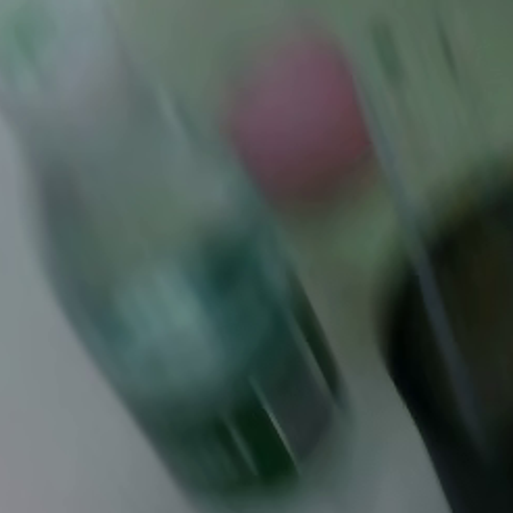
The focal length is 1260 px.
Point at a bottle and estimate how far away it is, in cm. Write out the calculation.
Location: (169, 270)
Edge pixels: (55, 290), (242, 178)
Apparent size = √((242 − 55)² + (290 − 178)²) = 218 px
Real size ≈ 5.4 cm
Distance from the camera = focal length × real size ÷ apparent size = 1260 × 5.4 ÷ 218 = 31.2 cm
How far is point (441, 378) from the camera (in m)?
0.29
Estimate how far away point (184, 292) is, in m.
0.31
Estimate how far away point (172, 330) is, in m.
0.31
